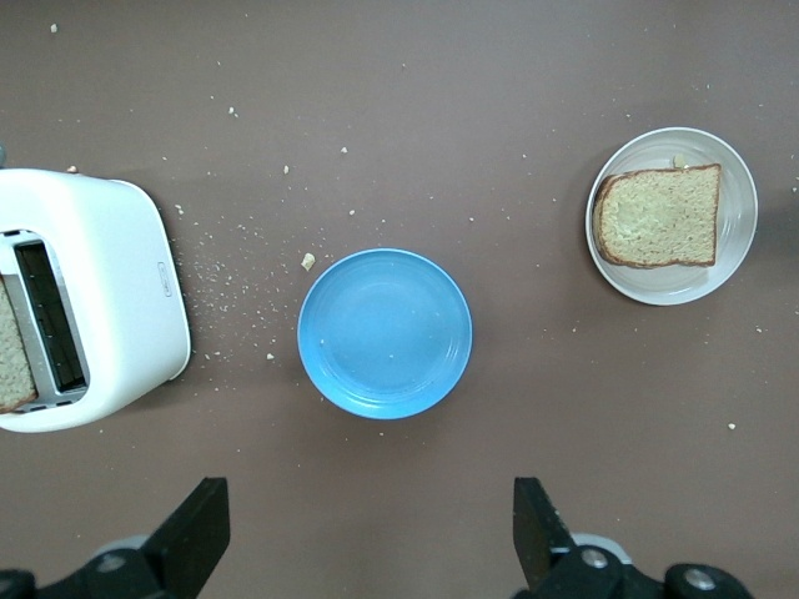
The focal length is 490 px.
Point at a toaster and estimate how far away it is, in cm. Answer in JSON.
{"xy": [88, 267], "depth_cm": 39.8}
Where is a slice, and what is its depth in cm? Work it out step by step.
Pixel: (656, 212)
Endpoints: (593, 217), (715, 215)
Size in the image = sqrt((715 - 593)^2 + (217 - 215)^2) = 122 px
Real size: about 14.0 cm
Depth = focal length * real size / size in the image = 490 * 14.0 / 122 = 56.2 cm
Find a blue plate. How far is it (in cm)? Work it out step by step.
Pixel: (383, 331)
Endpoints: (297, 333), (471, 333)
Size in the image = 471 - 297 = 174 px
Real size: about 19.8 cm
Depth = focal length * real size / size in the image = 490 * 19.8 / 174 = 55.8 cm
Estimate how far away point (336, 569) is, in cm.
61.4
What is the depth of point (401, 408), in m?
0.57
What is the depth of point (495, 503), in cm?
60.7
